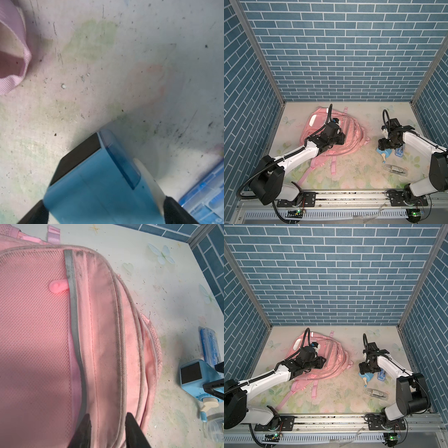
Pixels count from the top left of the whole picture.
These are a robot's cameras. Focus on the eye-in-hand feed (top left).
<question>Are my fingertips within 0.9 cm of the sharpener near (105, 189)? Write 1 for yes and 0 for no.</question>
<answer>0</answer>
